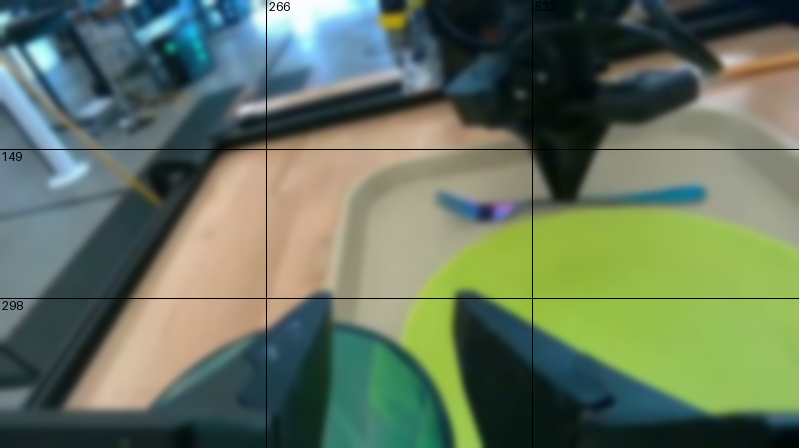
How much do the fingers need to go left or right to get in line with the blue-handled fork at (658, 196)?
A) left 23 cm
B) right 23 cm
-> B
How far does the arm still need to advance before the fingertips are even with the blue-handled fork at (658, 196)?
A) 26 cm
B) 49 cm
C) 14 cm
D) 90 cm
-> A
